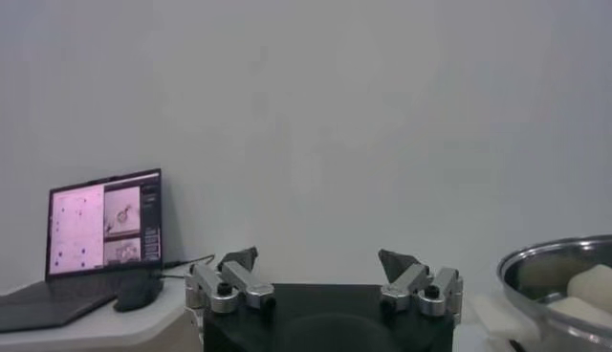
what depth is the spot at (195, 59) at 80 centimeters.
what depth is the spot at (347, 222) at 71 centimeters.
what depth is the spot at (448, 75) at 65 centimeters.
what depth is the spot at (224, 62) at 78 centimeters.
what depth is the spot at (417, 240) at 68 centimeters.
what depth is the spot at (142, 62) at 83 centimeters.
